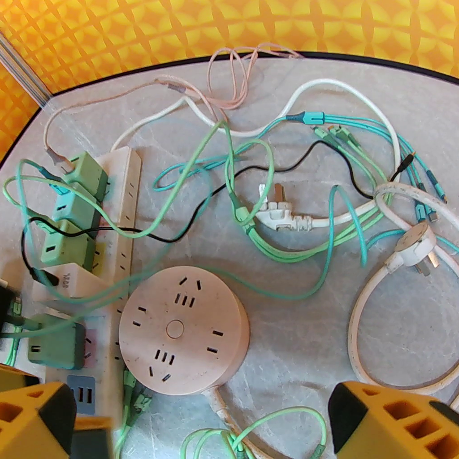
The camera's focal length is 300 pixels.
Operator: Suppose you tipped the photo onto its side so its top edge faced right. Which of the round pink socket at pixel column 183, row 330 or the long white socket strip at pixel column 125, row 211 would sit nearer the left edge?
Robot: the round pink socket
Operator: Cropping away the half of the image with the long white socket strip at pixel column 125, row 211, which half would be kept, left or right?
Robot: right
